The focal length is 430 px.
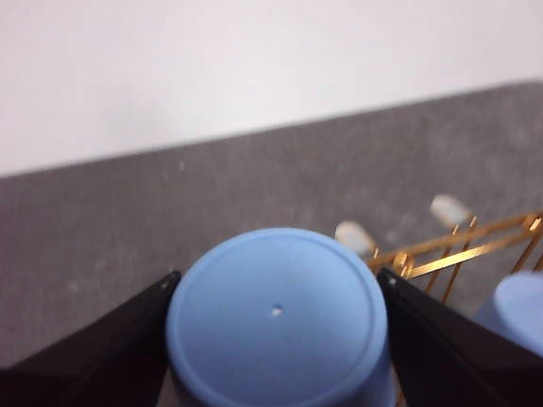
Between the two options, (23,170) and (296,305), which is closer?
(296,305)

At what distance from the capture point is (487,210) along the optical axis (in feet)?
1.75

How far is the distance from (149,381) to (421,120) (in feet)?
2.24

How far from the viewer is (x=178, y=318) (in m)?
0.10

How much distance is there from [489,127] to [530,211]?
0.21m

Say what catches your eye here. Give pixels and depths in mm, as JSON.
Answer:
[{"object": "upside-down blue cup", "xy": [276, 348], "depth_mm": 96}]

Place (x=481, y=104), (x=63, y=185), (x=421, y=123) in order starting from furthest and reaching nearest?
1. (x=481, y=104)
2. (x=421, y=123)
3. (x=63, y=185)

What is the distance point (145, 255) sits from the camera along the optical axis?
464 mm

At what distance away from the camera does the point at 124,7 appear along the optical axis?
49.3cm

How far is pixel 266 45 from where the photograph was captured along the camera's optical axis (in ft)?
1.91

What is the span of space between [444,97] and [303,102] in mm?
283

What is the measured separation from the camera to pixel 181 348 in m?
0.10

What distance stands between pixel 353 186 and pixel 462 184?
0.484 ft

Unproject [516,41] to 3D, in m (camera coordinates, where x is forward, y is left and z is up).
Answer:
(0.738, -0.425, 0.283)

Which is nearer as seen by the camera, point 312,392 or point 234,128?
point 312,392

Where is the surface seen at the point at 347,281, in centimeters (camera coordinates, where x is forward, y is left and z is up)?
(10.7, -1.9, -2.0)

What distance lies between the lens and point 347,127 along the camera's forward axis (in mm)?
684

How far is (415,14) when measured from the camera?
25.00 inches
